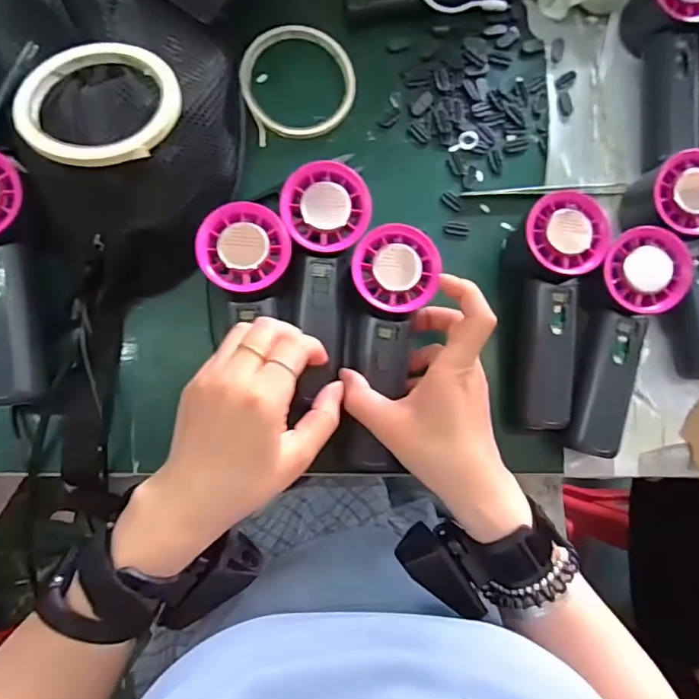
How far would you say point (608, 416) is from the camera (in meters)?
0.345

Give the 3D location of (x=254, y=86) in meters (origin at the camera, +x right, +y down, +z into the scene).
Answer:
(-0.072, -0.200, 0.393)

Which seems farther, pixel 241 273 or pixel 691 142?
pixel 691 142

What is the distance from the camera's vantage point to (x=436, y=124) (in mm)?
395

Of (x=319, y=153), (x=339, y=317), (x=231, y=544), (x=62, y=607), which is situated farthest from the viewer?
(x=319, y=153)

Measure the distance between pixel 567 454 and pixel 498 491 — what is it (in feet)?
0.324

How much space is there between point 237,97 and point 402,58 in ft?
0.449

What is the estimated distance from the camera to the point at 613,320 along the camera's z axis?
34.5 cm

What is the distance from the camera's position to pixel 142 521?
10.62 inches

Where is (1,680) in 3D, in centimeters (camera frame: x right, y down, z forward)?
(-19.5, 18.6, 28.1)

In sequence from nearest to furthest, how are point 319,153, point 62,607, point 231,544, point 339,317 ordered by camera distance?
1. point 62,607
2. point 231,544
3. point 339,317
4. point 319,153

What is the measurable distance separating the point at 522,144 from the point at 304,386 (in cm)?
26.0

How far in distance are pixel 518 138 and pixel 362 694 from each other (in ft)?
1.277

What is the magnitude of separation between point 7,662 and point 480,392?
1.040ft

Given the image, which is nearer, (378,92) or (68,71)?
(68,71)

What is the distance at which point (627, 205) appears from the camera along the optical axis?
0.390 meters

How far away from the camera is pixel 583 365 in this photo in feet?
1.175

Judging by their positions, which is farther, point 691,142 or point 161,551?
point 691,142

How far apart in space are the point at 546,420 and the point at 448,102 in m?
0.254

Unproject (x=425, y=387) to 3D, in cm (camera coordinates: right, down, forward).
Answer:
(4.6, 2.4, 30.4)

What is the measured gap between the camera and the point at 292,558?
15.38 inches

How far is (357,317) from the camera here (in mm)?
343

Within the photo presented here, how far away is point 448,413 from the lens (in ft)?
0.974
